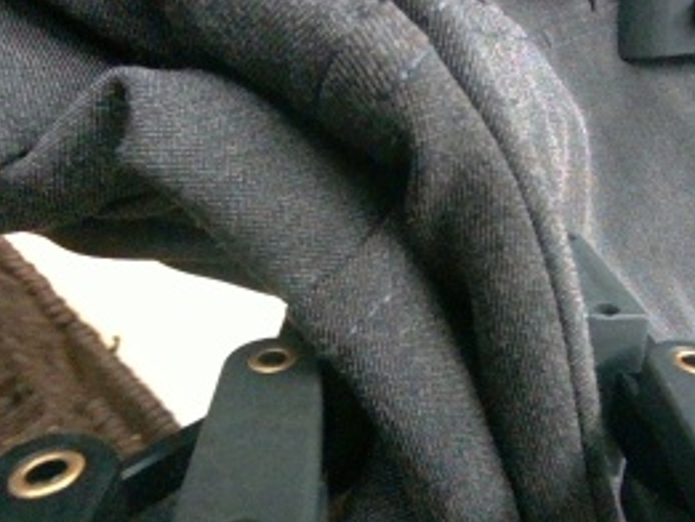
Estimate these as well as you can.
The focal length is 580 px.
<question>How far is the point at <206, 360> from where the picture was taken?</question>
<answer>~355mm.</answer>
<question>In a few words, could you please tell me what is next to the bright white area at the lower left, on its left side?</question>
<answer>A brown, textured, woven-looking surface</answer>
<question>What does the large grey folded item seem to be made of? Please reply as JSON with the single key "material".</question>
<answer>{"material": "fabric"}</answer>
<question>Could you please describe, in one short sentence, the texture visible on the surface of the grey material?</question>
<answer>It has a fine, woven texture with thin diagonal lines.</answer>
